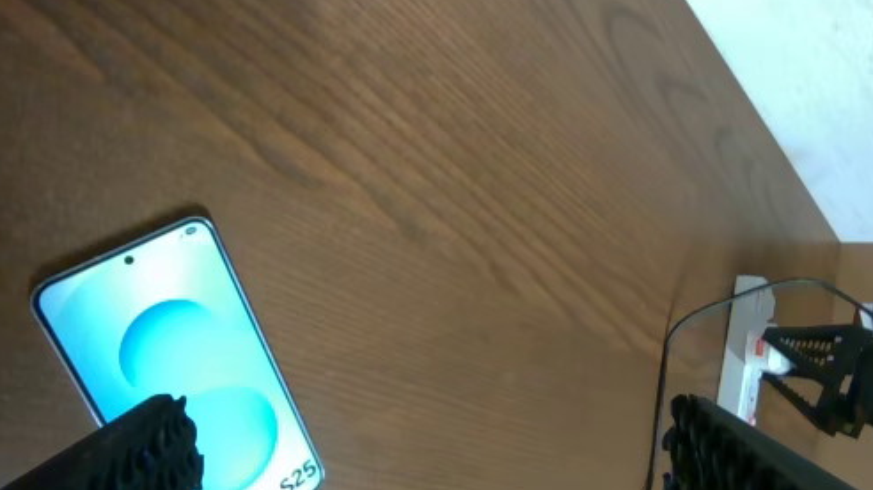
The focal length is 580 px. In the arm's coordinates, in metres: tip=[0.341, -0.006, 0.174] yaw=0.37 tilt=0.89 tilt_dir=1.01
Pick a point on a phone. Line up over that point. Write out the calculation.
Phone: pixel (144, 313)
Spot straight below the gripper: (121, 319)
Error right in the picture ~ 0.008 m
Error up in the picture ~ 0.002 m
Picture right, in the arm's axes = (cos(yaw), sin(yaw)) = (cos(0.37), sin(0.37)) = (0.932, 0.362)
Picture up, in the arm's axes = (-sin(yaw), cos(yaw)) = (-0.362, 0.932)
Move = error right * picture right + error up * picture up = 0.008 * (0.932, 0.362) + 0.002 * (-0.362, 0.932) = (0.007, 0.005) m
New position = tip + move = (0.341, -0.006) + (0.007, 0.005) = (0.348, -0.001) m
Distance to move = sqrt(0.007**2 + 0.005**2) = 0.009 m
Already lined up (within 0.02 m)? 0.009 < 0.02, so yes
